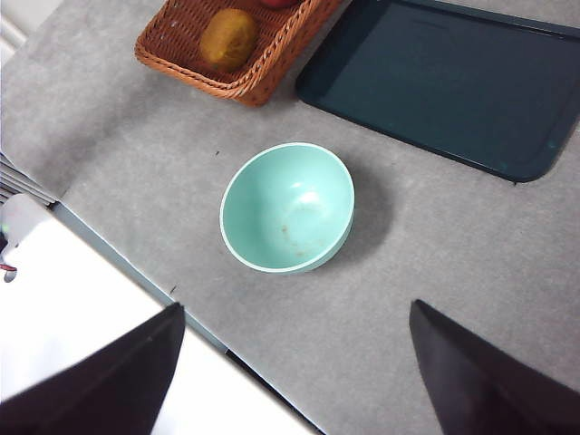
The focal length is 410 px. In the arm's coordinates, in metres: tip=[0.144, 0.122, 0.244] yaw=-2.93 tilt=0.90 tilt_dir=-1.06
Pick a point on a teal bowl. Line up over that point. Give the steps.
Teal bowl: pixel (286, 210)
Going straight down, the gripper lands at: (399, 385)
Offset right in the image ≈ -0.091 m
Offset up in the image ≈ 0.160 m
Image right, in the arm's axes = (cos(yaw), sin(yaw)) = (cos(-2.93), sin(-2.93)) = (-0.978, -0.210)
Image up, in the arm's axes = (-sin(yaw), cos(yaw)) = (0.210, -0.978)
Move = offset right × image right + offset up × image up = -0.091 × (-0.978, -0.210) + 0.160 × (0.210, -0.978) = (0.123, -0.137) m
New position = tip + move = (0.144, 0.122) + (0.123, -0.137) = (0.267, -0.015) m
Length of the move = √(0.123² + (-0.137)²) = 0.184 m
Already lined up (within 0.02 m)? 0.184 ≥ 0.02, so no
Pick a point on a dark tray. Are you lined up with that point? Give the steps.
Dark tray: pixel (476, 86)
Going straight down, the gripper lands at: (399, 385)
Offset right in the image ≈ 0.101 m
Offset up in the image ≈ 0.259 m
Image right, in the arm's axes = (cos(yaw), sin(yaw)) = (cos(-2.93), sin(-2.93)) = (-0.978, -0.210)
Image up, in the arm's axes = (-sin(yaw), cos(yaw)) = (0.210, -0.978)
Move = offset right × image right + offset up × image up = 0.101 × (-0.978, -0.210) + 0.259 × (0.210, -0.978) = (-0.044, -0.275) m
New position = tip + move = (0.144, 0.122) + (-0.044, -0.275) = (0.100, -0.153) m
Length of the move = √((-0.044)² + (-0.275)²) = 0.278 m
Lined up (within 0.02 m)? 0.278 ≥ 0.02, so no
